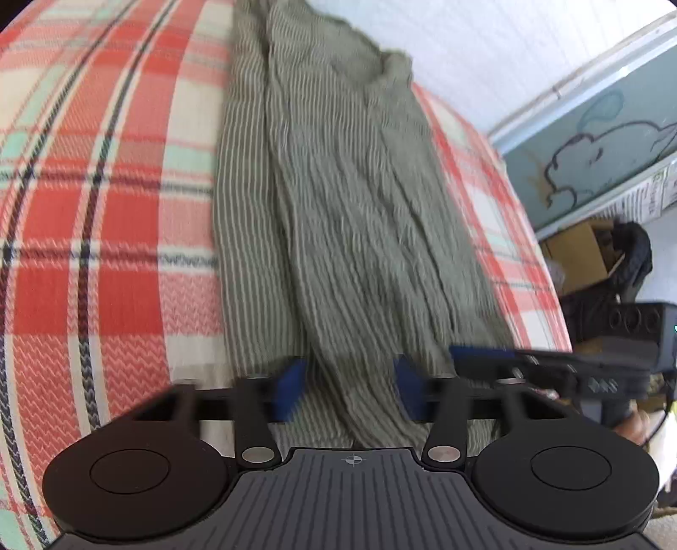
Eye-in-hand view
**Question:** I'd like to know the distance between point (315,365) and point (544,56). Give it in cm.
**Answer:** 79.9 cm

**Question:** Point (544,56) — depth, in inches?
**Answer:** 18.5 in

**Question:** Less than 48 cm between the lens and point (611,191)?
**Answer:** no

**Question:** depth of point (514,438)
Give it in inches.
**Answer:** 2.4 in

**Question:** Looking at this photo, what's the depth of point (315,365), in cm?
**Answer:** 16.7 cm

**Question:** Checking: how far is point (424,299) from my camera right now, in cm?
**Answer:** 23.4 cm

